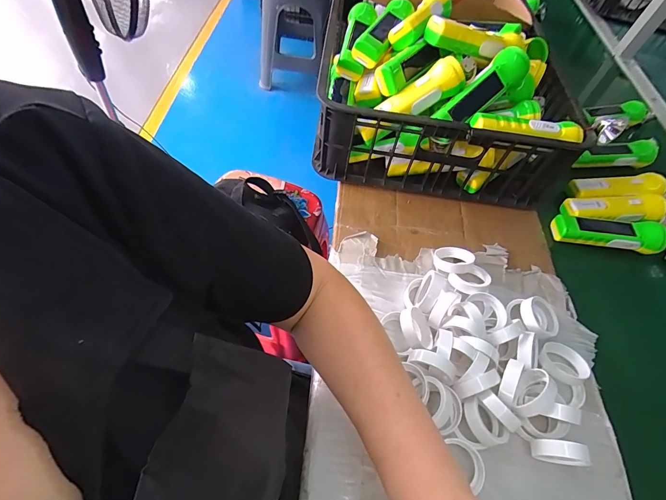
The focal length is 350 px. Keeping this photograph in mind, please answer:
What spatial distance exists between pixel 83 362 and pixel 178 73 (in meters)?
1.767

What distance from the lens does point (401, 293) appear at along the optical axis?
45.7cm

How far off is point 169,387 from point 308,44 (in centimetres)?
164.0

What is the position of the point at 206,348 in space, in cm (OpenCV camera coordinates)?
(-7.5, 5.9, 20.9)

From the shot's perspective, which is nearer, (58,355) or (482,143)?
(58,355)

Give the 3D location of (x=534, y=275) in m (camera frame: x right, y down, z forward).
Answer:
(0.284, 0.036, 0.482)

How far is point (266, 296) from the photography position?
0.303m

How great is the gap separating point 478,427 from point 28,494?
35.4cm

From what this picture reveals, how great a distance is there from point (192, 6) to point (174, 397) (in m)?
1.794

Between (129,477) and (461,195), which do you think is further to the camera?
(461,195)

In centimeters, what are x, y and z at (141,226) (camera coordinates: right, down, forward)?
(-9.9, -1.2, 18.2)

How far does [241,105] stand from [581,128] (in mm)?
1701

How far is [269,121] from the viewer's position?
1788 millimetres

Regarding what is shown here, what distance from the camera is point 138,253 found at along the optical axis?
183 mm

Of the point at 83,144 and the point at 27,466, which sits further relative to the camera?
the point at 83,144

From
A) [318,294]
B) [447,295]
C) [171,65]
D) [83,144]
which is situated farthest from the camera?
[171,65]

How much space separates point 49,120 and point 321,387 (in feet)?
1.091

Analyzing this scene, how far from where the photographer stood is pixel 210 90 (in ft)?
6.068

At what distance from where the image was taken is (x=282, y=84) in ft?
5.228

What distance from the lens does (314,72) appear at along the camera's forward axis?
144.8 centimetres

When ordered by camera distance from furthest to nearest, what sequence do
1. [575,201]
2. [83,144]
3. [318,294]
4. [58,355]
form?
1. [575,201]
2. [318,294]
3. [83,144]
4. [58,355]

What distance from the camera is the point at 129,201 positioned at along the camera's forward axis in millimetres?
179

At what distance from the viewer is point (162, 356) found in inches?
7.12
